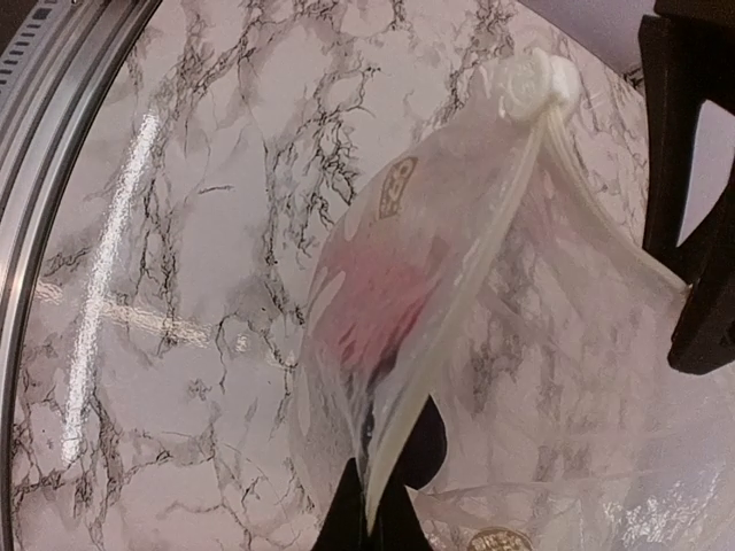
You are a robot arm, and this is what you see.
Operator: Estimate depth: the spot at (244, 519). I need it in inches.
Robot: Approximately 10.2 in.
Operator: how far away is the spot at (612, 156) from the spot at (155, 419)
I need it in inches.
Robot: Approximately 24.0 in.
Operator: From this vantage point, how far off is the spot at (152, 93) (inches)?
Robot: Approximately 10.8 in.
Operator: I want to know how far the spot at (43, 53) is from the spot at (152, 93). I need it in inches.
Robot: Approximately 5.1 in.
Operator: Tell me the distance between the spot at (471, 14) and the spot at (131, 165). I need it in inches.
Robot: Approximately 16.6 in.
Operator: Report the depth value at the spot at (612, 156). I need it in inches.
Robot: Approximately 18.1 in.
Operator: What's the depth to the spot at (43, 53) (inches)?
Robot: Approximately 9.5 in.
Operator: From where this photo was taken, how far away is the spot at (131, 165) (inches)?
Robot: Approximately 10.4 in.
